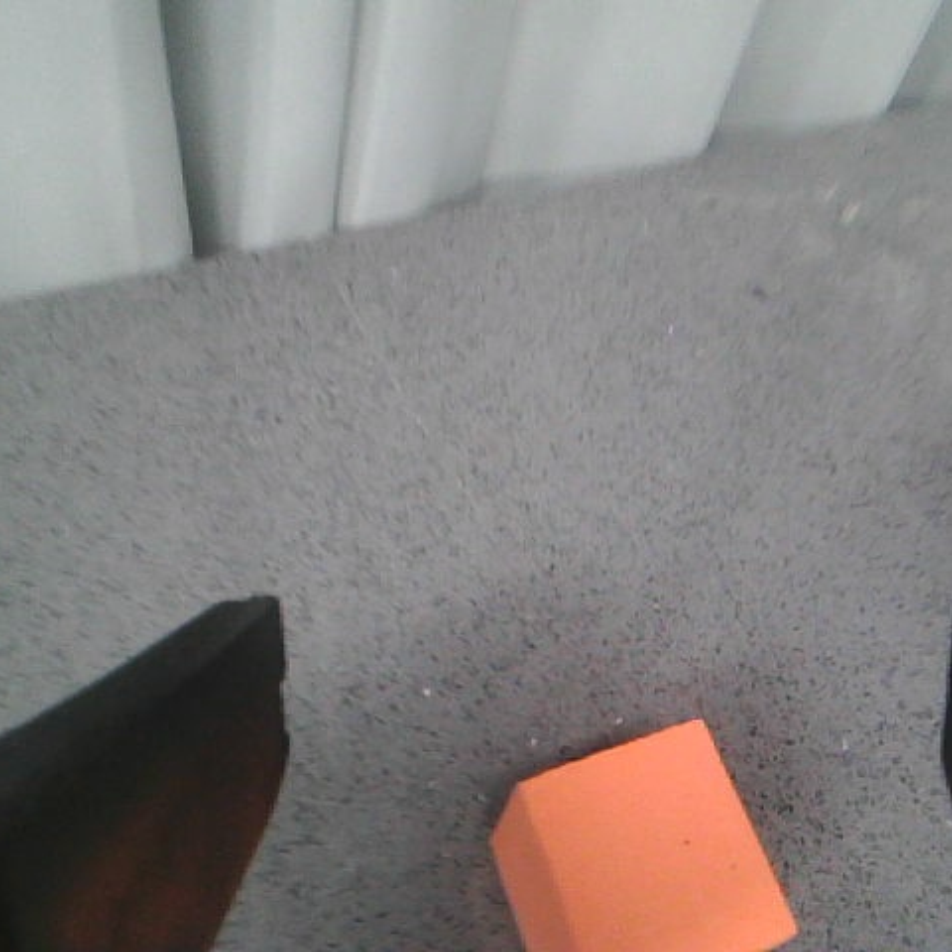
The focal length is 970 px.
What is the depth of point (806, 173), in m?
0.600
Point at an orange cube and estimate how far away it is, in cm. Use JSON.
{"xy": [627, 851], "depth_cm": 26.1}
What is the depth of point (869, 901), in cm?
33.2
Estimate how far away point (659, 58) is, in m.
0.515
